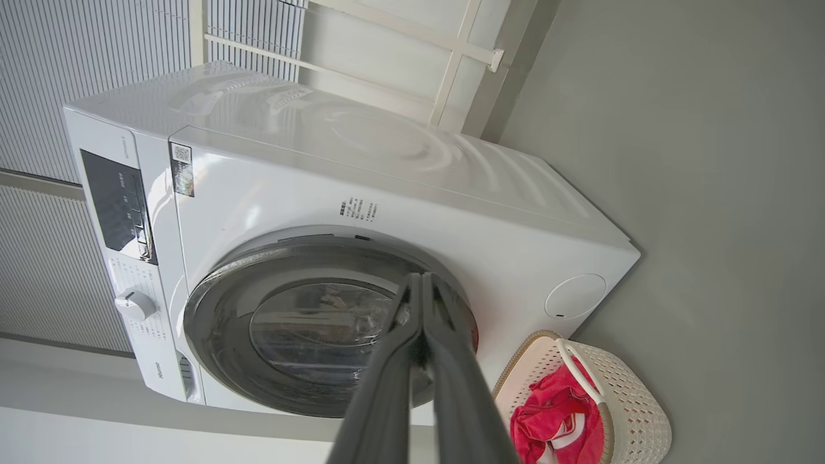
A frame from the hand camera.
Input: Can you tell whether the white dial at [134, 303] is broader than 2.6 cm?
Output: yes
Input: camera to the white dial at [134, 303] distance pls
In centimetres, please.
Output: approximately 49.2 cm
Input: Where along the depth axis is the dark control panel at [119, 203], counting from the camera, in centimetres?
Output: approximately 41.9 cm
